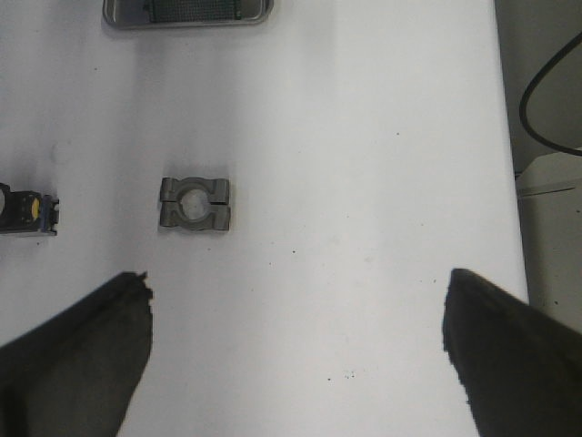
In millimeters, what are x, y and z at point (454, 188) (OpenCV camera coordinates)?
(121, -7, 334)

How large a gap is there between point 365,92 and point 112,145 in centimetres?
20.8

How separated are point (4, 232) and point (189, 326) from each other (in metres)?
0.150

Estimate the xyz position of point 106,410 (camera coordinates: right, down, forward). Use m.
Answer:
(-0.037, 0.042, 0.089)

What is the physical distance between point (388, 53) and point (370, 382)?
25.1cm

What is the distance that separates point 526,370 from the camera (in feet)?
0.256

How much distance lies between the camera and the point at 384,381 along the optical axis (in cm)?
31.1

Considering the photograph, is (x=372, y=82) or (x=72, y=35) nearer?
(x=372, y=82)

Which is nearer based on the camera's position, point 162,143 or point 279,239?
point 279,239

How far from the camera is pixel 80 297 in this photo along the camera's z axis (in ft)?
1.116

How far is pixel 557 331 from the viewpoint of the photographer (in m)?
0.079

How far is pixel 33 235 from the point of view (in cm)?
34.3

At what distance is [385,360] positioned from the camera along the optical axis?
12.35 inches

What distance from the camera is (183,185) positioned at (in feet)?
1.119

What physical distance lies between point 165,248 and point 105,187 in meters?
0.071

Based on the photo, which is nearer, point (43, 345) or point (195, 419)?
point (43, 345)

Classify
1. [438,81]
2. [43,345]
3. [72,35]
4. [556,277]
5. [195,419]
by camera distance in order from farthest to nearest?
[556,277], [72,35], [438,81], [195,419], [43,345]

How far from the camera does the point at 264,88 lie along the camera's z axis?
363 mm

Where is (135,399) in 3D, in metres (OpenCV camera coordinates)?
(-0.112, 0.144, 0.323)

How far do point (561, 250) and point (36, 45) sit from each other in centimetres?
71.7

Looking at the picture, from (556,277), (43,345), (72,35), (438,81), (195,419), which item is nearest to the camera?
(43,345)

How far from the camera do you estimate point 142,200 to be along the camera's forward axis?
35.2 cm

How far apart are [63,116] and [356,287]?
0.275m
